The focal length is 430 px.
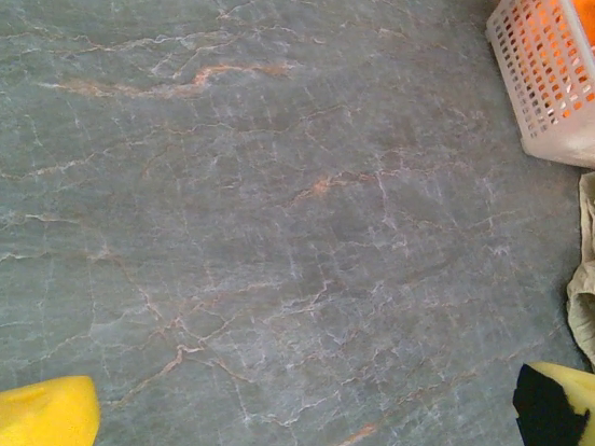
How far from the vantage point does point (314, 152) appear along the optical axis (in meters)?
0.323

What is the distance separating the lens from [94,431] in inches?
3.69

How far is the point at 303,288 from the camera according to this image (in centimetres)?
27.8

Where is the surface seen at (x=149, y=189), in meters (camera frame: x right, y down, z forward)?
(-0.087, -0.020, 0.248)

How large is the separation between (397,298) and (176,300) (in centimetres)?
16.4

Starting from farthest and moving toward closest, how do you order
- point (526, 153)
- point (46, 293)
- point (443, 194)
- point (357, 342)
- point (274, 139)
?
point (526, 153) → point (443, 194) → point (274, 139) → point (357, 342) → point (46, 293)

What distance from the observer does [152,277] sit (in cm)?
23.2

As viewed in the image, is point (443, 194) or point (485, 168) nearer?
point (443, 194)

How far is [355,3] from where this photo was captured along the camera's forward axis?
1.365ft

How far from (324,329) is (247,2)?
26.1 centimetres

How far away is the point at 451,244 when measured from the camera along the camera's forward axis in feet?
1.208

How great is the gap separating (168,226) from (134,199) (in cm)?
2.4

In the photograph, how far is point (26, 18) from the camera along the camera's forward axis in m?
0.245

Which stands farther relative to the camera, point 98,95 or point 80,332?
point 98,95

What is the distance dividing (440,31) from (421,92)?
112 millimetres

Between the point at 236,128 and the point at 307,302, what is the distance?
12.8 cm

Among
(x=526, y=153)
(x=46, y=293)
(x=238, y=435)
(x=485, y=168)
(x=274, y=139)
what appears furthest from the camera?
(x=526, y=153)

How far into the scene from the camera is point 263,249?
0.896 feet

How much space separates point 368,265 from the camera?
1.024 feet

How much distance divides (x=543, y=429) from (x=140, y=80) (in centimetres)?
27.2

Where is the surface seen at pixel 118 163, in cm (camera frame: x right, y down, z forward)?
(-10.3, -3.4, 24.4)

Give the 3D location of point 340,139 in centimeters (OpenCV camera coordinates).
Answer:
(3.4, -6.7, 34.1)

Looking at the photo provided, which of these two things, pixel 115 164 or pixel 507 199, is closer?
pixel 115 164
